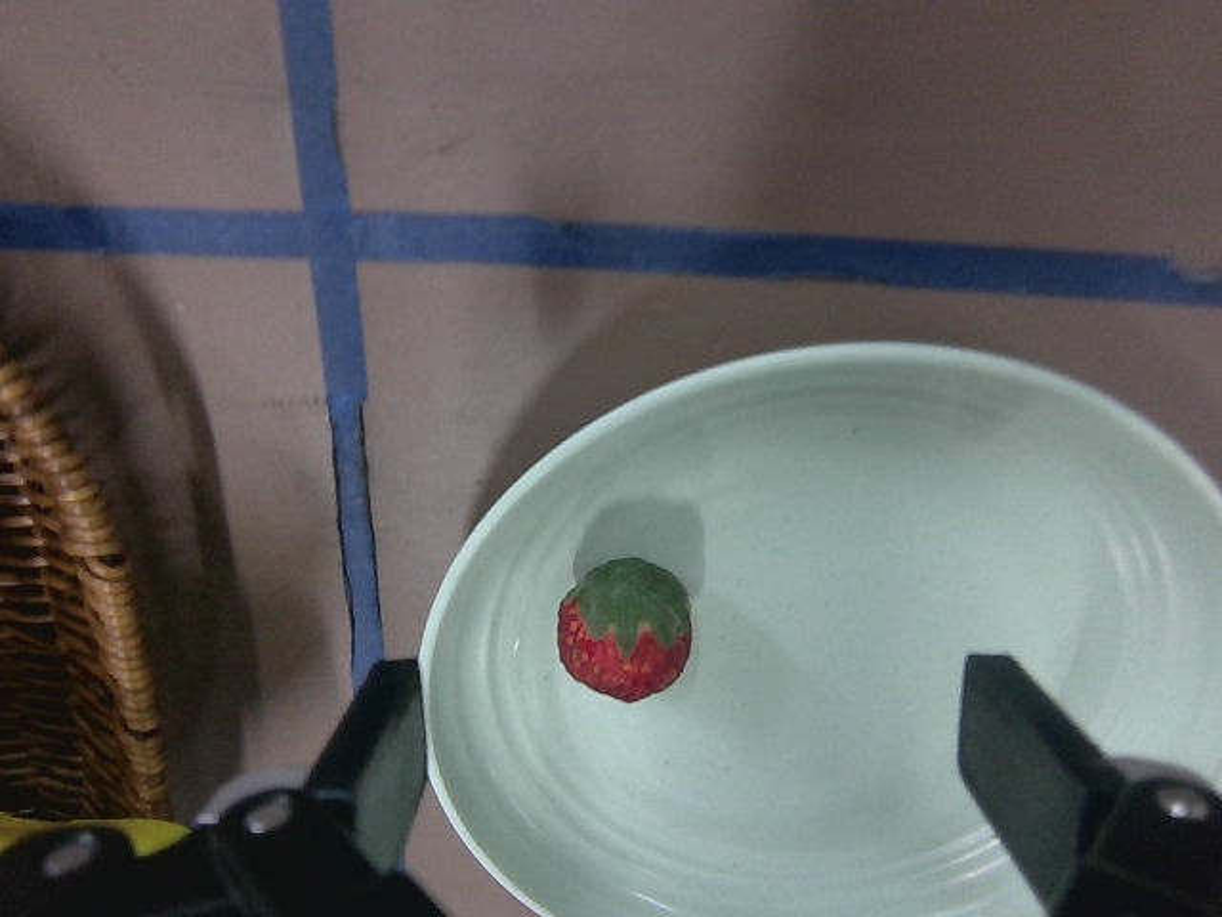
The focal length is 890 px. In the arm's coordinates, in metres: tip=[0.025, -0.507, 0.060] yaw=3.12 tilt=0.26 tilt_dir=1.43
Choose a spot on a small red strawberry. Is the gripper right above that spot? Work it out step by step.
Small red strawberry: pixel (625, 619)
Spot straight below the gripper: (687, 523)
Offset right in the image ≈ -0.014 m
Offset up in the image ≈ -0.011 m
Image right, in the arm's axes = (cos(yaw), sin(yaw)) = (cos(3.12), sin(3.12)) = (-1.000, 0.022)
Image up, in the arm's axes = (-sin(yaw), cos(yaw)) = (-0.022, -1.000)
Move = offset right × image right + offset up × image up = -0.014 × (-1.000, 0.022) + (-0.011) × (-0.022, -1.000) = (0.014, 0.011) m
Target = tip + move = (0.025, -0.507) + (0.014, 0.011) = (0.039, -0.496) m
Distance to move = √(0.014² + 0.011²) = 0.018 m
Lined up (within 0.02 m)? 0.018 < 0.02, so yes
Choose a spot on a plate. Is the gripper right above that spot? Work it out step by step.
Plate: pixel (871, 514)
Spot straight below the gripper: (687, 523)
Offset right in the image ≈ 0.042 m
Offset up in the image ≈ 0.001 m
Image right, in the arm's axes = (cos(yaw), sin(yaw)) = (cos(3.12), sin(3.12)) = (-1.000, 0.022)
Image up, in the arm's axes = (-sin(yaw), cos(yaw)) = (-0.022, -1.000)
Move = offset right × image right + offset up × image up = 0.042 × (-1.000, 0.022) + 0.001 × (-0.022, -1.000) = (-0.042, 0.000) m
Target = tip + move = (0.025, -0.507) + (-0.042, 0.000) = (-0.017, -0.507) m
Distance to move = √((-0.042)² + 0.000²) = 0.042 m
Lined up (within 0.02 m)? 0.042 ≥ 0.02, so no
